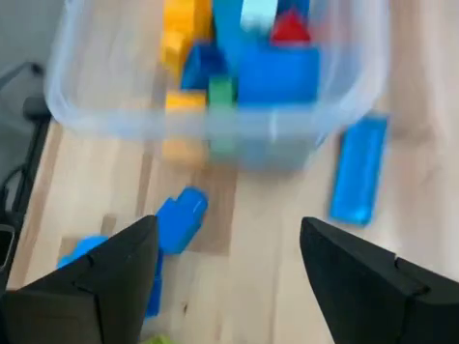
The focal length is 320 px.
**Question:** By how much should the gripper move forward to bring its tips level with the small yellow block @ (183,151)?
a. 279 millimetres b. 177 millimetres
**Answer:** b.

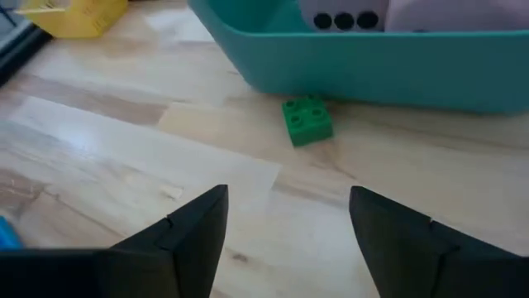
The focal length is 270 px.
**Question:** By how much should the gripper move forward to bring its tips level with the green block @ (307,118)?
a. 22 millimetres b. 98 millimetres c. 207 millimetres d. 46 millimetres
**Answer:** b.

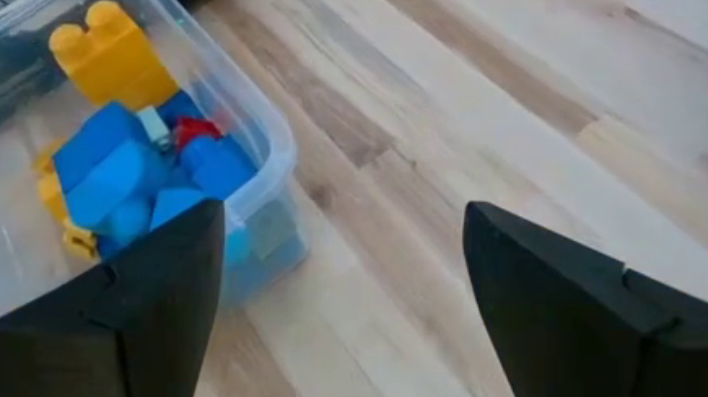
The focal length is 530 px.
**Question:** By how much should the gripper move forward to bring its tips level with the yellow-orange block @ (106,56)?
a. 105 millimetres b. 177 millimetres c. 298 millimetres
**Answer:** c.

